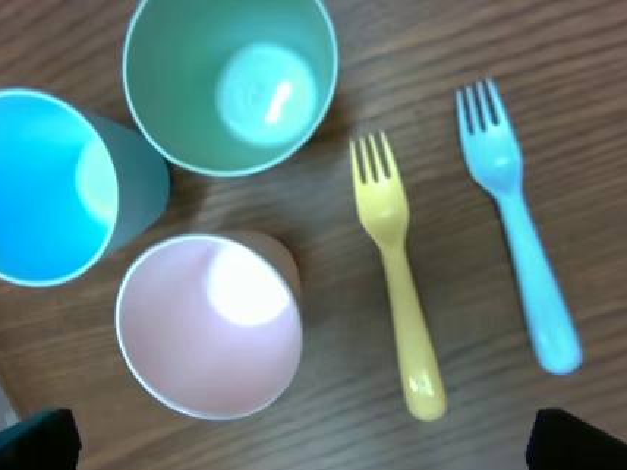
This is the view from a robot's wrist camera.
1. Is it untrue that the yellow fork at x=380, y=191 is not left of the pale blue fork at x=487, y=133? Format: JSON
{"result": "yes"}
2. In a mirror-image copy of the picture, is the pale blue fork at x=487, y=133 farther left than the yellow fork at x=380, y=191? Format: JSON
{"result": "yes"}
